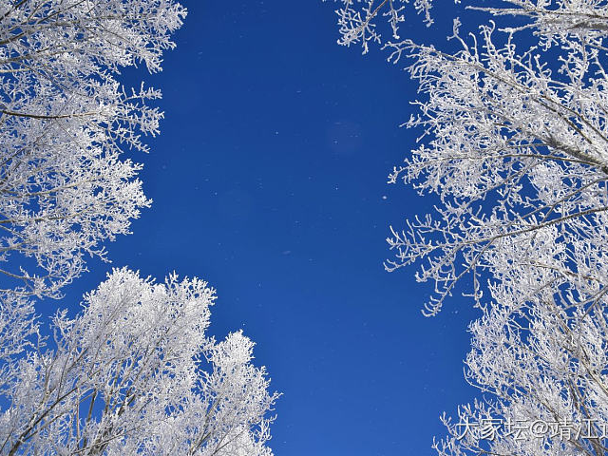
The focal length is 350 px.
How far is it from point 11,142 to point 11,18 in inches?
49.7

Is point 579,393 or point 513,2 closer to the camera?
point 513,2

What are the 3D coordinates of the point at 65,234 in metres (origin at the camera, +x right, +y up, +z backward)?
(-2.76, -0.07, -4.12)

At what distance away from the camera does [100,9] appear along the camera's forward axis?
3645 millimetres

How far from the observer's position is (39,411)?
18.9 feet

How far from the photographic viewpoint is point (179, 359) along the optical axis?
7.83 metres

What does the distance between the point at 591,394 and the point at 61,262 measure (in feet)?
24.1

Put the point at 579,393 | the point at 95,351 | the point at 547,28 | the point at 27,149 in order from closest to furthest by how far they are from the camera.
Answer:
the point at 547,28 → the point at 27,149 → the point at 579,393 → the point at 95,351

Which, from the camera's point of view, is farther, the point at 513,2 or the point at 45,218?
the point at 45,218

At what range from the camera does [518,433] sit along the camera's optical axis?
5.63m

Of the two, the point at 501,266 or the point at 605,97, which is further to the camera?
the point at 501,266

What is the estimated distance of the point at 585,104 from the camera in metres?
3.00

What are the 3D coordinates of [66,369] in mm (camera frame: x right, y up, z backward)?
(-4212, -2508, -6300)

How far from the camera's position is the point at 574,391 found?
5.24 m

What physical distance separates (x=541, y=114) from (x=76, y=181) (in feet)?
16.4

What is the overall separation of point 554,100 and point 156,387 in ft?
26.2

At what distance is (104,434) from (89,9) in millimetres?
6699

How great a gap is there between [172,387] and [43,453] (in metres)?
2.32

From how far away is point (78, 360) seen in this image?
6468mm

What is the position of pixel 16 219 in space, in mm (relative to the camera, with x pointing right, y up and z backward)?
(-3040, 85, -3784)

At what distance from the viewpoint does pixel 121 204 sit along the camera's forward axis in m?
4.53

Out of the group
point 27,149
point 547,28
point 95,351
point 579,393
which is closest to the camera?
point 547,28

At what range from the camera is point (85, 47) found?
3.56 m
